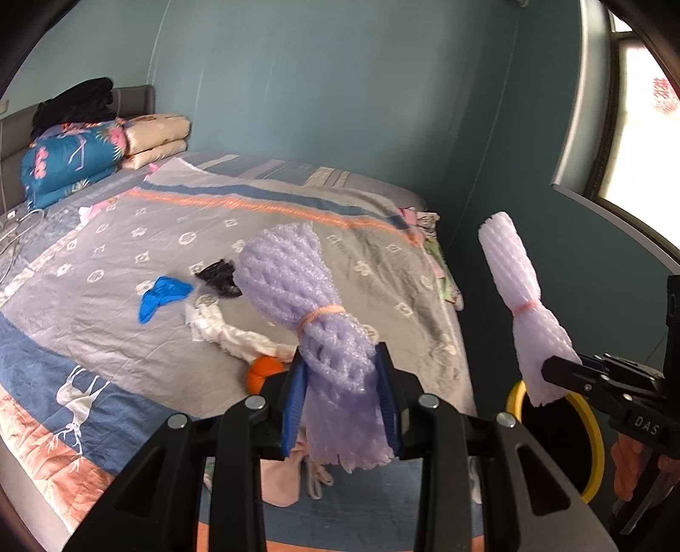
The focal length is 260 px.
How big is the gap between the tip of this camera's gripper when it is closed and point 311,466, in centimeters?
20.5

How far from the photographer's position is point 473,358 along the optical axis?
103.2 cm

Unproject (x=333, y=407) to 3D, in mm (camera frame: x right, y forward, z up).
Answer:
(-3, 100, -49)

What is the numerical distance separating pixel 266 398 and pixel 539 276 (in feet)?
3.156

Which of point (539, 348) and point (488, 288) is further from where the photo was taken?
point (488, 288)

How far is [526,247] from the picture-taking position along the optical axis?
82.6 centimetres

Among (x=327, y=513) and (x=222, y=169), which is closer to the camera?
(x=327, y=513)

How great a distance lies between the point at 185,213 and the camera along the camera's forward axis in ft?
2.150

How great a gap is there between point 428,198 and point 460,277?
56.1 cm

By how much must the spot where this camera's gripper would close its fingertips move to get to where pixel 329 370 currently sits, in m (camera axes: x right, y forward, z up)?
(-0.004, -0.031, 0.003)

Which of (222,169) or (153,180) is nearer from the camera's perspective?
(153,180)

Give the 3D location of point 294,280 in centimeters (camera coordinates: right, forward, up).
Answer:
(-2.0, 11.4, 0.4)

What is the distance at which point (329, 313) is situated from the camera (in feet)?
0.370

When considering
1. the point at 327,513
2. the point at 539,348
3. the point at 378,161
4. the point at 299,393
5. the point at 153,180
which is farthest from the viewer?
the point at 378,161

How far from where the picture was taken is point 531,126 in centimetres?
79.7

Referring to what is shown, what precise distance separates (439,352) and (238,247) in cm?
48.7

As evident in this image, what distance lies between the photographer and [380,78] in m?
1.194

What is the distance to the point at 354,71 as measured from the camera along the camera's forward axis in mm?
1188

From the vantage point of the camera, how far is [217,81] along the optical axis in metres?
1.287

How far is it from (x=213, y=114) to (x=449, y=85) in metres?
1.631

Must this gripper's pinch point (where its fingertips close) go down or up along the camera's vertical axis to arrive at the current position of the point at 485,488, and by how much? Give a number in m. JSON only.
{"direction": "down", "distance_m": 0.025}

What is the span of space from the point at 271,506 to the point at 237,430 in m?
0.240

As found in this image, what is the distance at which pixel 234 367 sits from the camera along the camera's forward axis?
1.131ft

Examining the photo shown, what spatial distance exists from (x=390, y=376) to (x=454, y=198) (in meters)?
1.737

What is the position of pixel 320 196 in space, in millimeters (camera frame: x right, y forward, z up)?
(-68, 857, 317)

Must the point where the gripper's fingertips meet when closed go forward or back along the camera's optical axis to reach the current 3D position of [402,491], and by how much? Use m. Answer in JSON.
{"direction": "forward", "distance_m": 0.106}

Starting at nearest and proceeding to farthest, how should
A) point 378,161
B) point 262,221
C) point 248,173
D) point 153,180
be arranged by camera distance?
1. point 262,221
2. point 153,180
3. point 248,173
4. point 378,161
